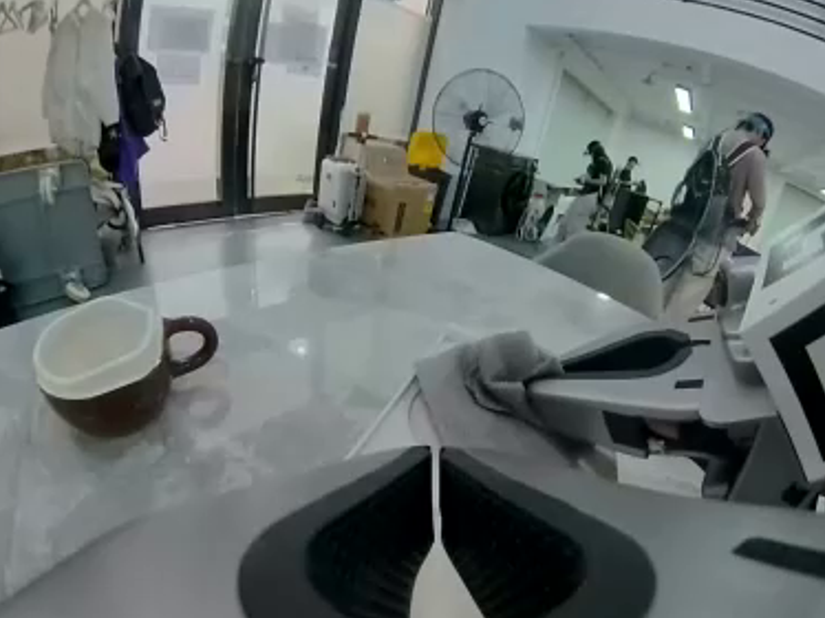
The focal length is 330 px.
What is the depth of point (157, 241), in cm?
180.5
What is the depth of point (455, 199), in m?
2.889
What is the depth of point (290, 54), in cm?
203.6
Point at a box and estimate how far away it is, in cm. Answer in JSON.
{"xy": [395, 206], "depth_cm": 241.4}
